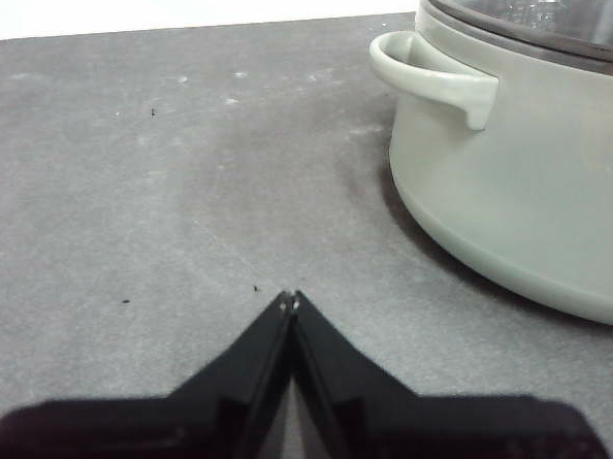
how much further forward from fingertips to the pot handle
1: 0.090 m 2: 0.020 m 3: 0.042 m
1: 0.090 m
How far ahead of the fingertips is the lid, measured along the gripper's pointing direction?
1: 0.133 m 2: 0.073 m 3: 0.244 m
3: 0.244 m
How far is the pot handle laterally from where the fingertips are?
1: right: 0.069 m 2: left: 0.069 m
1: right: 0.069 m
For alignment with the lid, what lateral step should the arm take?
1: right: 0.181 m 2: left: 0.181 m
1: right: 0.181 m
